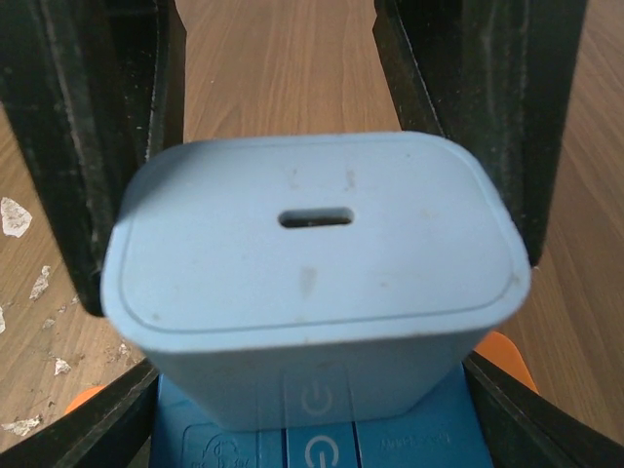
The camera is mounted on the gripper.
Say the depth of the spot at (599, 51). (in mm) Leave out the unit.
321
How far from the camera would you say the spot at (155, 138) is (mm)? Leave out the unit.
60
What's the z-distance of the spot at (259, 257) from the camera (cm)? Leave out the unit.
3.8
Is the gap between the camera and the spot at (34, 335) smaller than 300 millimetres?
yes
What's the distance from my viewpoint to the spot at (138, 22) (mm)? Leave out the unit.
73
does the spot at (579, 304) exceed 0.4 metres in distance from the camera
no
